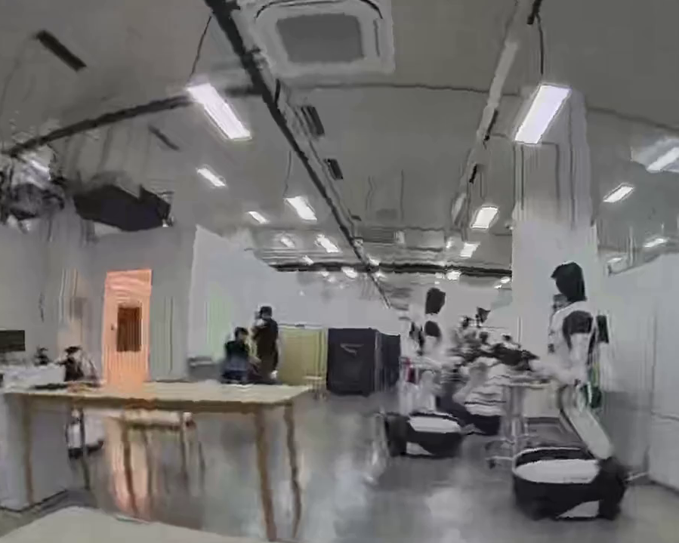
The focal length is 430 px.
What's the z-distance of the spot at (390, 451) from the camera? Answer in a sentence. The spot at (390, 451) appears at a camera distance of 3.58 metres.
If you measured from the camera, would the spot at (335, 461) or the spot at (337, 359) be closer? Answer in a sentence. Looking at the spot at (335, 461) and the spot at (337, 359), the camera sits closer to the spot at (335, 461).
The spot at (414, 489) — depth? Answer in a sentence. Along the camera's viewing axis, the spot at (414, 489) is 2.71 metres out.
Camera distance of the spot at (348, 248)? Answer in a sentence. Looking through the camera, the spot at (348, 248) is about 8.63 metres away.
